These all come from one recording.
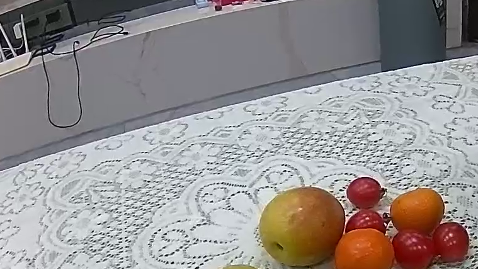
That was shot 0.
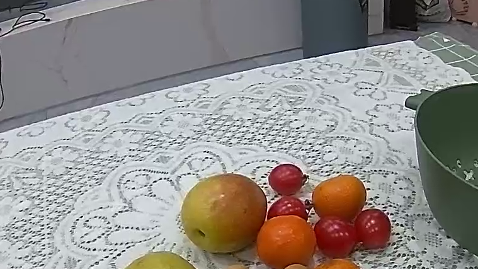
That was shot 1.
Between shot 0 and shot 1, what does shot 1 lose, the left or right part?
left

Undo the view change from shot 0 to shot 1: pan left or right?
left

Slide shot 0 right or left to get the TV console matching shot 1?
left

